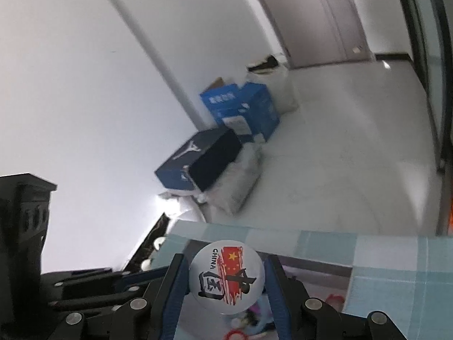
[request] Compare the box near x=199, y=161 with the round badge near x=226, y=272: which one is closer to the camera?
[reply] It looks like the round badge is nearer.
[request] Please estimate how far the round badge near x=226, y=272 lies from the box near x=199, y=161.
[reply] Around 0.803 metres.
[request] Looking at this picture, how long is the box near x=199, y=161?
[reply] It's 0.387 metres long.
